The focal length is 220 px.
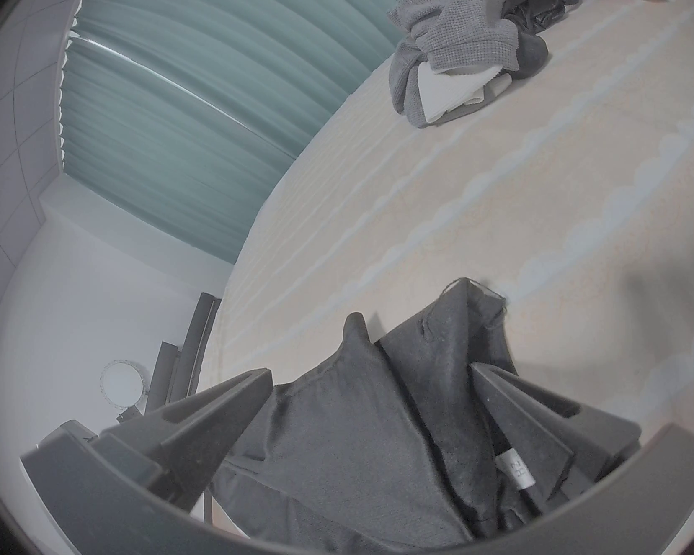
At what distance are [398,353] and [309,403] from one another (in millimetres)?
104

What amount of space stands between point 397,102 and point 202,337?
2.436m

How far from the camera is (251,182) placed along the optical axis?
156.6 cm

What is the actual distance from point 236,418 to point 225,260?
9.054 feet

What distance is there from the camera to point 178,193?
1.607 m

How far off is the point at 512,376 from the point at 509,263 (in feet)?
0.209

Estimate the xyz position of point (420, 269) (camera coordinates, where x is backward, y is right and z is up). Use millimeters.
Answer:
(-149, 53, 5)

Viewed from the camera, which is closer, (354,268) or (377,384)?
(377,384)

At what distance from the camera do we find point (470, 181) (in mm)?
138

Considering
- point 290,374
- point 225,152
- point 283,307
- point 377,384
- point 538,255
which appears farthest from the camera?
point 225,152

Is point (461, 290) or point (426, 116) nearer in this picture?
point (461, 290)

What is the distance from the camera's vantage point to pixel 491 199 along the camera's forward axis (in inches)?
4.74

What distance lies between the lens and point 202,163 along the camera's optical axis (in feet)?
4.597

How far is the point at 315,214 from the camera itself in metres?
0.385

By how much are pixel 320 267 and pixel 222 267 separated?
2537mm

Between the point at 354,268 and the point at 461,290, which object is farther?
the point at 354,268

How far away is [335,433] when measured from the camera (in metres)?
0.140

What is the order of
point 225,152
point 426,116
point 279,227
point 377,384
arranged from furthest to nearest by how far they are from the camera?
point 225,152
point 279,227
point 426,116
point 377,384

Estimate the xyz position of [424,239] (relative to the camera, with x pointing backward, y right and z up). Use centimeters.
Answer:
(-15.7, 5.9, 2.8)

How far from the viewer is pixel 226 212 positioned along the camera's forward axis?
183.1cm

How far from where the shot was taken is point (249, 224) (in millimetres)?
1954

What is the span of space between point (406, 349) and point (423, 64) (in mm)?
298

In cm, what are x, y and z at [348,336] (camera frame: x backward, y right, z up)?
(-15.4, 0.1, -4.2)
